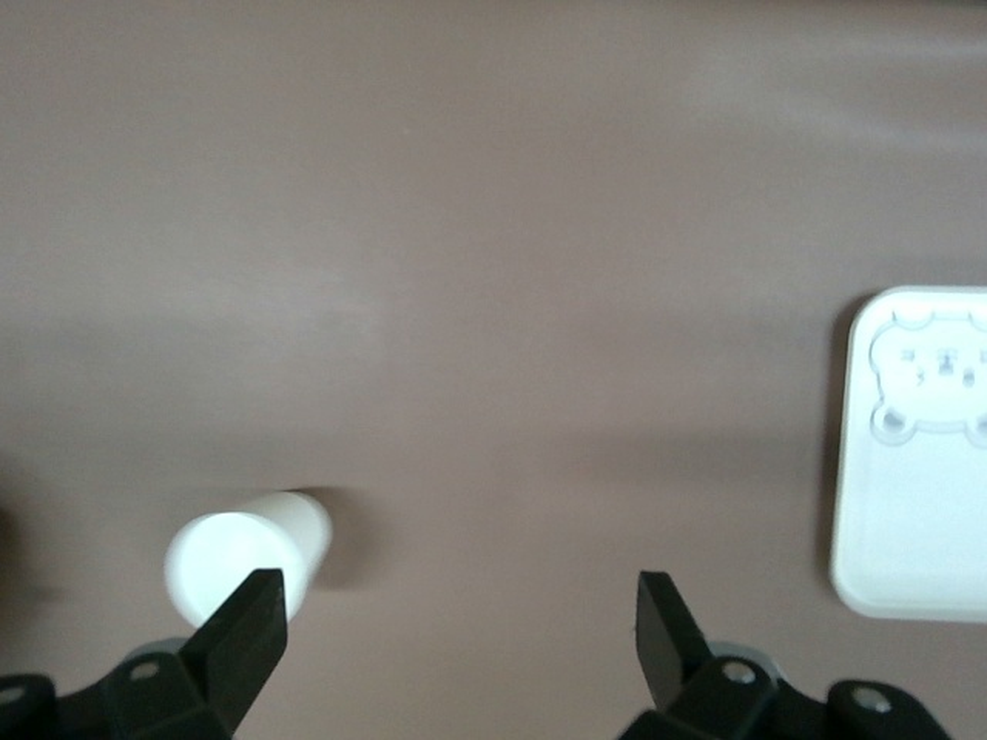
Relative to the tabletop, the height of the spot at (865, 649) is 0.0 cm.
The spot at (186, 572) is 8.0 cm above the tabletop.
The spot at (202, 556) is 7.9 cm above the tabletop.
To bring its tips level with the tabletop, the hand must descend 25.6 cm.
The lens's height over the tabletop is 41.3 cm.
